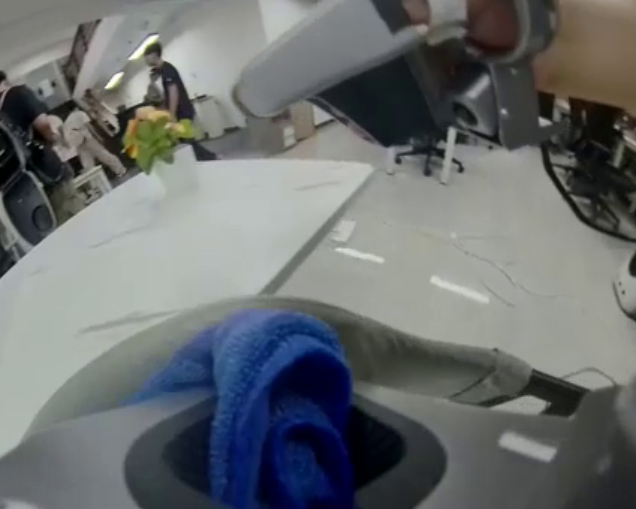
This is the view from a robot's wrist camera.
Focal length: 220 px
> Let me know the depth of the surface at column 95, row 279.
Estimated at 17.8 cm.
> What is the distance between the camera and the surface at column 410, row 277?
I'd estimate 117.2 cm.
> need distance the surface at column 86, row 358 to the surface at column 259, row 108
That's roughly 20.9 cm.
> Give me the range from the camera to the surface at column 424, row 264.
123.4 cm from the camera.
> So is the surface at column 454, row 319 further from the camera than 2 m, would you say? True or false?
False
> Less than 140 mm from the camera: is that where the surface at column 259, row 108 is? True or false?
True
